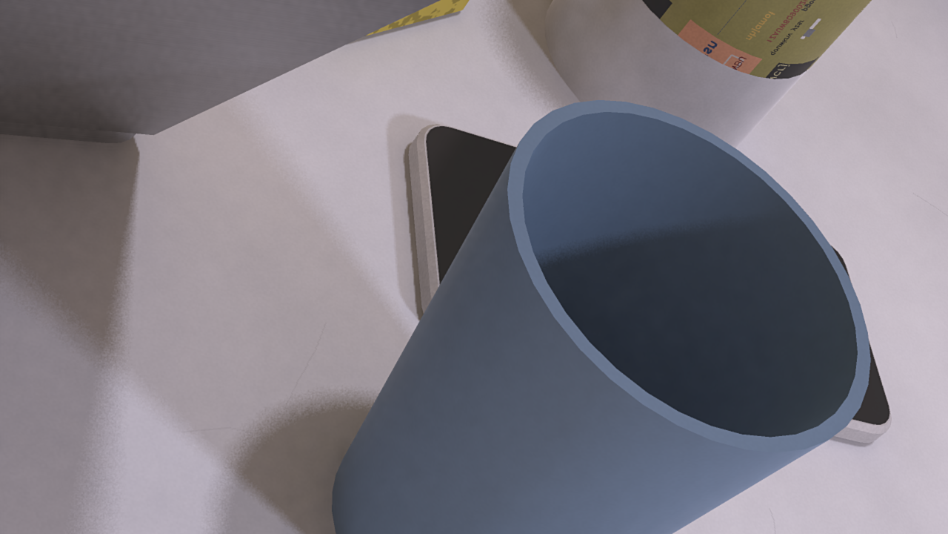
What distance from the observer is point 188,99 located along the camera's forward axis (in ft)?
1.093

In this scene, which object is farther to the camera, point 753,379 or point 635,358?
point 635,358

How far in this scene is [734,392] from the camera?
0.318 metres

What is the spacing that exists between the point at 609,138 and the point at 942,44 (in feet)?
1.163

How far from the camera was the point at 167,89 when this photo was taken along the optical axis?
0.324 meters

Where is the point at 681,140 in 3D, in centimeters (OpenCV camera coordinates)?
(4.1, -2.5, 30.9)

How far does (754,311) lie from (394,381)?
2.95 inches

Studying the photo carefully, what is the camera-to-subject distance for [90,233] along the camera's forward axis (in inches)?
13.86

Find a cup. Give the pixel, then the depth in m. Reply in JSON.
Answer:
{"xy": [650, 297], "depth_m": 0.332}

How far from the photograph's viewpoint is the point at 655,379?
336 millimetres

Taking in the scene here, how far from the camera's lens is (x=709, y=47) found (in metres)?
0.445

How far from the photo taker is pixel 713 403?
323 mm

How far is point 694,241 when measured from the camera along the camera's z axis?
322 mm

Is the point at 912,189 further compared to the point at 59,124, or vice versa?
the point at 912,189

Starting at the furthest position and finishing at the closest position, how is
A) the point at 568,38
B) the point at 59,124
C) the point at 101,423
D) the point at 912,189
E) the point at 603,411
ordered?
1. the point at 912,189
2. the point at 568,38
3. the point at 59,124
4. the point at 101,423
5. the point at 603,411

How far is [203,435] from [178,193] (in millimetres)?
67

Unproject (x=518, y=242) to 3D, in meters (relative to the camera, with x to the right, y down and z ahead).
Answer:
(0.008, -0.004, 0.263)

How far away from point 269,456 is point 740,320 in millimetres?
106
